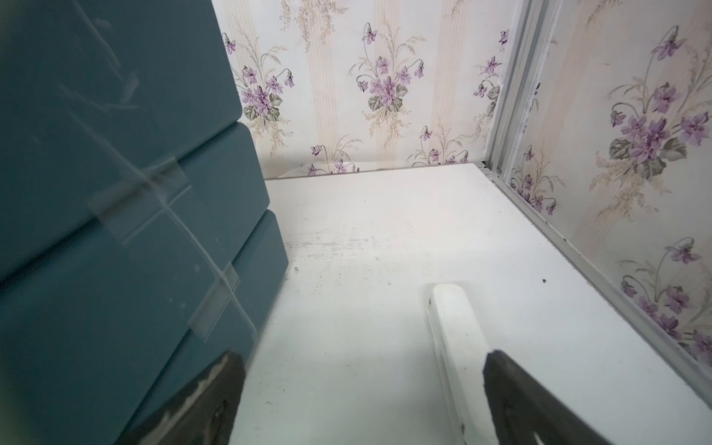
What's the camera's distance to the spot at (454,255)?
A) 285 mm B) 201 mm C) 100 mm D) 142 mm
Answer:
A
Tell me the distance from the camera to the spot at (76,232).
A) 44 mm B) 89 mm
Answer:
B
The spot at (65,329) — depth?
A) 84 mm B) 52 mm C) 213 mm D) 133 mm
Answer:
A
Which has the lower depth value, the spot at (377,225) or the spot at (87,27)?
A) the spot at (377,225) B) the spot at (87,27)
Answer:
B
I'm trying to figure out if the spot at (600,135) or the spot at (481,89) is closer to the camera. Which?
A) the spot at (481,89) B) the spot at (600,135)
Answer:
B
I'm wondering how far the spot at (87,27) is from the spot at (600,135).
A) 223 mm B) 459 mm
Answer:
B
